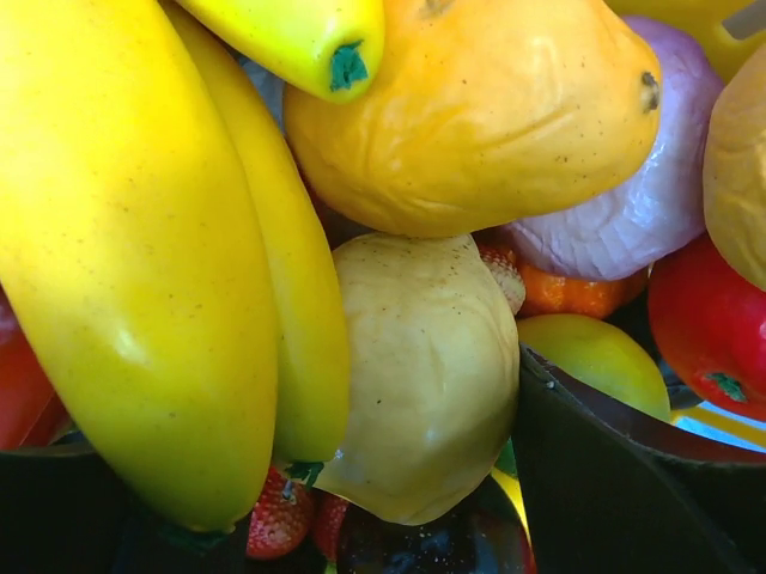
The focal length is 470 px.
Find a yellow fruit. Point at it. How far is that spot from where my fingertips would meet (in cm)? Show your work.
Where the fingertips would meet: pixel (388, 351), depth ≈ 14.9 cm
Yellow fruit: pixel (315, 364), depth ≈ 8.9 cm
Forward = object depth - fingertip depth = 8.9 - 14.9 = -6.0 cm
Right of the fingertips ≈ -1.3 cm
Down from the fingertips ≈ -0.5 cm
Total distance = sqrt(forward^2 + right^2 + down^2) = sqrt((-6.0)^2 + (-1.3)^2 + (-0.5)^2) = 6.2 cm
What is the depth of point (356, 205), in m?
0.109
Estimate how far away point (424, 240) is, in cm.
12.2
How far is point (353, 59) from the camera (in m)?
0.083
